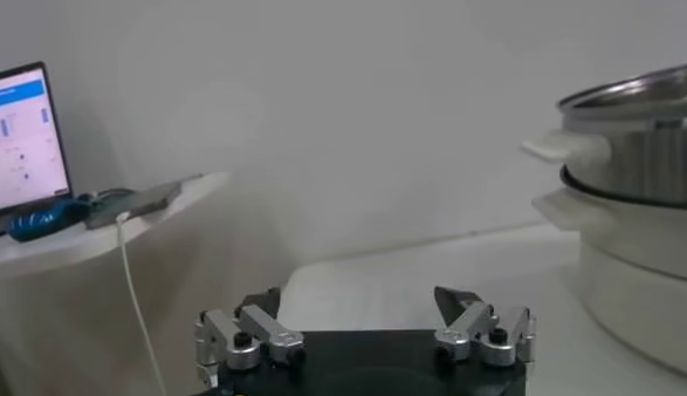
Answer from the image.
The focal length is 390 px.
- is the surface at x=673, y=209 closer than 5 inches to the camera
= No
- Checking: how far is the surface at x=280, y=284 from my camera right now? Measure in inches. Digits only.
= 30.1
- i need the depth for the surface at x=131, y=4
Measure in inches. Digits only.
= 26.4
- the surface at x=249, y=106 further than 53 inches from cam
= No
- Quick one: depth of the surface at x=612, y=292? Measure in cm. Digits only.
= 34.1
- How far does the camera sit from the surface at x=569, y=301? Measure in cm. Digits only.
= 43.0
